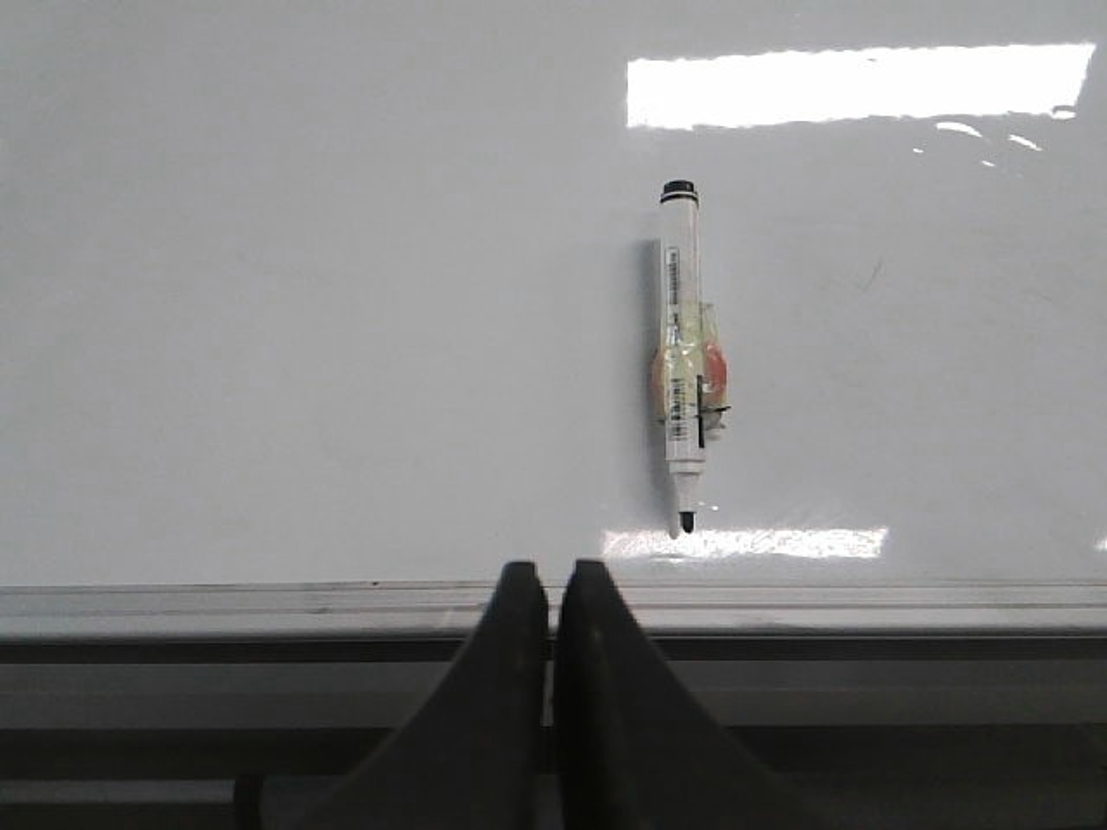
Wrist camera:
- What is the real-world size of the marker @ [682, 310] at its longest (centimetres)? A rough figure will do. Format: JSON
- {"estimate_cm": 14}
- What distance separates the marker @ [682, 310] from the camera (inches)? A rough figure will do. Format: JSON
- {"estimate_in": 13}
